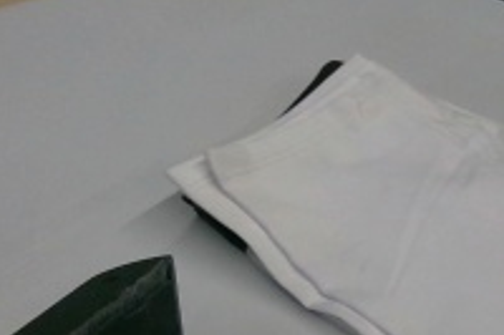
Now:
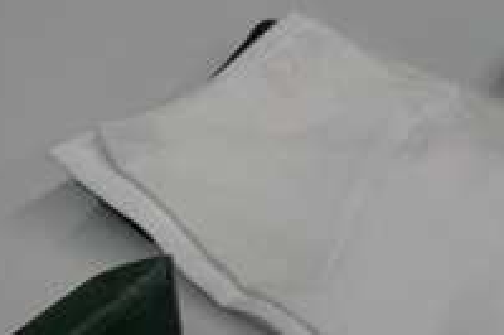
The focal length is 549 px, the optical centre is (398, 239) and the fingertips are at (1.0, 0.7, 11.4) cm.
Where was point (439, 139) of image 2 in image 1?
[484, 171]
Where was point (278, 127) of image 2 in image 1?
[347, 156]
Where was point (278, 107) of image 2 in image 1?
[346, 138]
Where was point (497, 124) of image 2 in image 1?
out of view
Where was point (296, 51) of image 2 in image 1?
[360, 90]
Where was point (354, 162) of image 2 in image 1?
[411, 189]
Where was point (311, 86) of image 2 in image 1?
[373, 122]
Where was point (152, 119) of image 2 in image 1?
[244, 146]
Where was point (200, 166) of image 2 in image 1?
[284, 188]
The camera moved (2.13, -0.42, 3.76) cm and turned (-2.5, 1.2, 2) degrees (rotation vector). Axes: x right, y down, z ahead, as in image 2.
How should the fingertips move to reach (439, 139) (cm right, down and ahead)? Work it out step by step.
Same point in image 1: (484, 171)
Lens distortion: small
With the camera's turn undone = (484, 171) rotated by (2.5, -1.2, -2) degrees = (470, 144)
Shift in x = 470 − 439 = 31 px
Pixels from centre = 470 − 398 = 72 px
Depth = (focal length × move right − pixels from centre × move ahead) / shift = (549 × 2.13 − 72 × 3.76) / 31 = (1169.37 − 270.72) / 31 = 898.65 / 31 = 29.0 cm
Right of the camera = (x − centre x) × depth / focal length = (439 − 398) × 29.0 / 549 = 2.2 cm
Down from the camera = (y − centre y) × depth / focal length = (139 − 239) × 29.0 / 549 = -5.3 cm
Offset = (right, down, depth) − fingertips = (2.2, -5.3, 29.0) − (1.0, 0.7, 11.4) = (1.2, -6.0, 17.6) cm
Between the fingers? no
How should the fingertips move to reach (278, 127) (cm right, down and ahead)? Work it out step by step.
Same point in image 1: (347, 156)
Lens distortion: small
With the camera's turn undone = (347, 156) rotated by (2.5, -1.2, -2) degrees = (332, 133)
Shift in x = 332 − 278 = 54 px
Pixels from centre = 332 − 398 = -66 px
Depth = (focal length × move right − pixels from centre × move ahead) / shift = (549 × 2.13 − (-66) × 3.76) / 54 = (1169.37 − (-248.16)) / 54 = 1417.53 / 54 = 26.3 cm
Right of the camera = (x − centre x) × depth / focal length = (278 − 398) × 26.3 / 549 = -5.7 cm
Down from the camera = (y − centre y) × depth / focal length = (127 − 239) × 26.3 / 549 = -5.4 cm
Offset = (right, down, depth) − fingertips = (-5.7, -5.4, 26.3) − (1.0, 0.7, 11.4) = (-6.7, -6.1, 14.9) cm
Between the fingers? no
